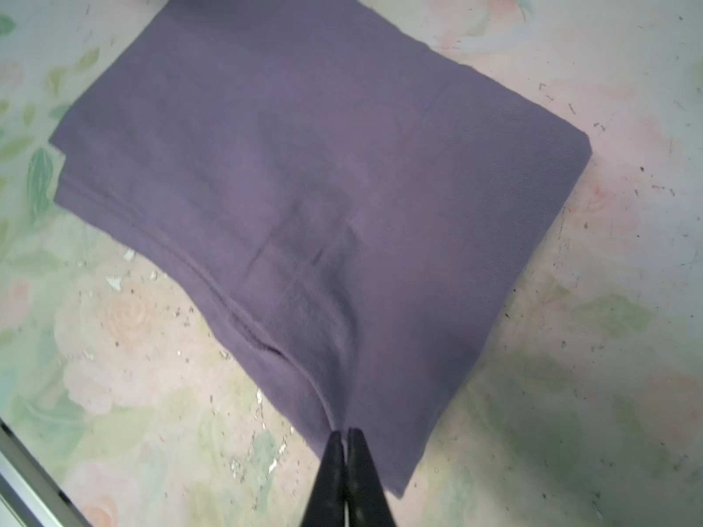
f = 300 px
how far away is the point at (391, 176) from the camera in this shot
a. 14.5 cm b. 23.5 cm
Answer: b
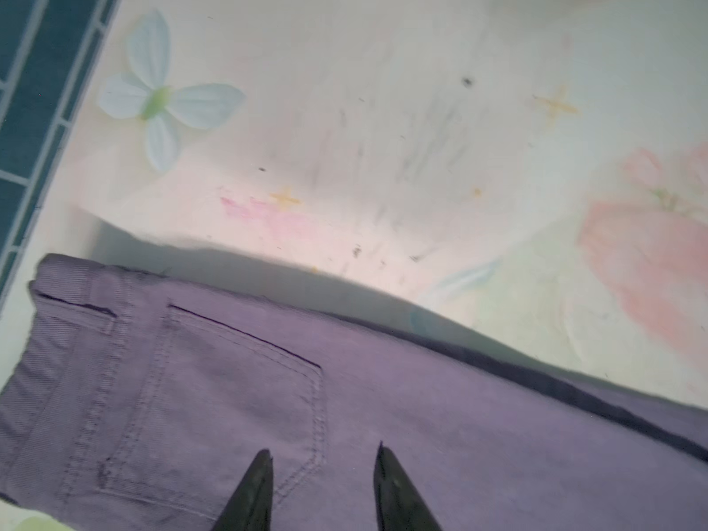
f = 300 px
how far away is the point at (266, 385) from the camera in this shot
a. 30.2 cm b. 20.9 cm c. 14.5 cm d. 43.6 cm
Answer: b
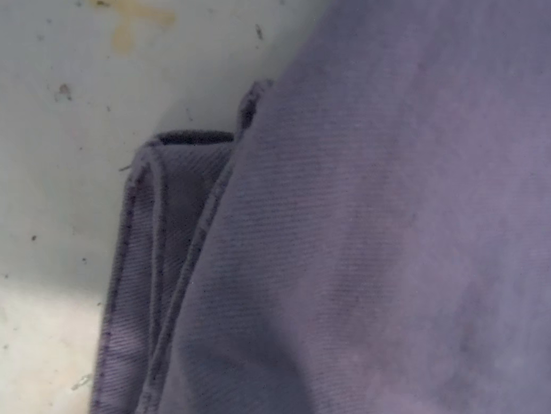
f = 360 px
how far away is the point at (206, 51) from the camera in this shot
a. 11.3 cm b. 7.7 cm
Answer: a
